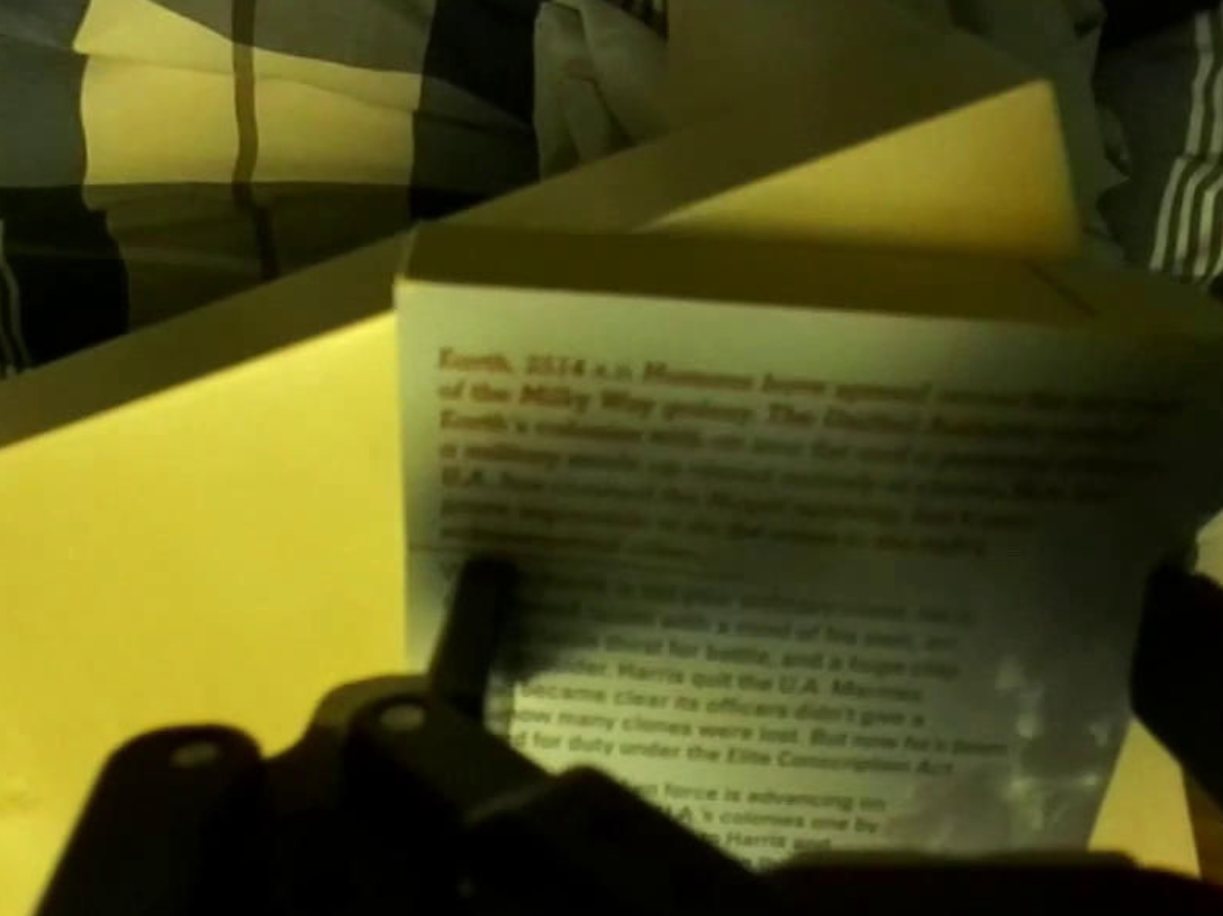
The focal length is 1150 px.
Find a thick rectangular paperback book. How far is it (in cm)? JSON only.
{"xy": [826, 461], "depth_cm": 14.7}
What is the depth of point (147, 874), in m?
0.091
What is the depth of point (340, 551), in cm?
18.7
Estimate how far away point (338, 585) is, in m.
0.190
